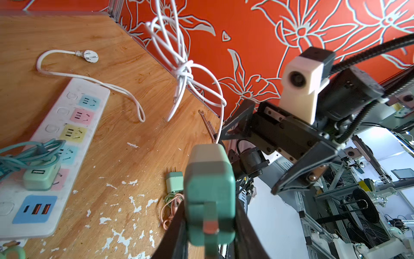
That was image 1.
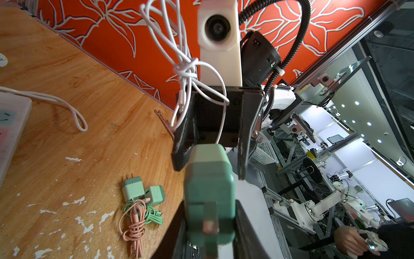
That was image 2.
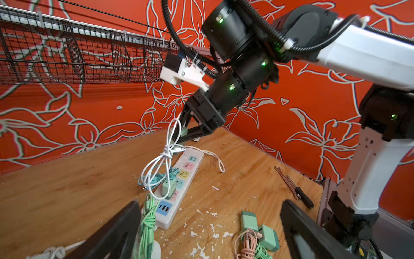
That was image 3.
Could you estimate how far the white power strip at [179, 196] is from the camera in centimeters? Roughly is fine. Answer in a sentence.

Looking through the camera, the white power strip at [179, 196] is about 42cm away.

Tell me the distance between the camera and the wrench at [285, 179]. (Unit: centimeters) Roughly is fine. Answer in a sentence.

The distance between the lens and the wrench at [285, 179] is 61cm.

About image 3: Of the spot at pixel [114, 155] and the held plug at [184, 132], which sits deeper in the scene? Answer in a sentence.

Of the spot at pixel [114, 155] and the held plug at [184, 132], the more remote from the camera is the spot at pixel [114, 155].

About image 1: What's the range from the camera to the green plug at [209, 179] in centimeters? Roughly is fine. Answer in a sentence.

The range from the camera to the green plug at [209, 179] is 7cm.

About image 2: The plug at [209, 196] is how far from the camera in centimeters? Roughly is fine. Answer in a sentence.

Looking through the camera, the plug at [209, 196] is about 7cm away.

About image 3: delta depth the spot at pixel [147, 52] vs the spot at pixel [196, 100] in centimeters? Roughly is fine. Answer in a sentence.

Relative to the camera, the spot at pixel [147, 52] is deeper than the spot at pixel [196, 100] by 36cm.

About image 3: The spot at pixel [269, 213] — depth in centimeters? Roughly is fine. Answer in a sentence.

The spot at pixel [269, 213] sits 47cm from the camera.

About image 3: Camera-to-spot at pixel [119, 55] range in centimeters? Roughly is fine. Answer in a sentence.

The distance from the camera to the spot at pixel [119, 55] is 52cm.

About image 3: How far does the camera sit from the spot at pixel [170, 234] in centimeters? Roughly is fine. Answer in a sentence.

The estimated depth of the spot at pixel [170, 234] from the camera is 36cm.

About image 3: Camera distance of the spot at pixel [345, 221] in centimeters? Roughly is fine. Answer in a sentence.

Seen from the camera, the spot at pixel [345, 221] lies at a depth of 36cm.

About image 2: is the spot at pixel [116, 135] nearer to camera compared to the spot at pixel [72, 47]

Yes

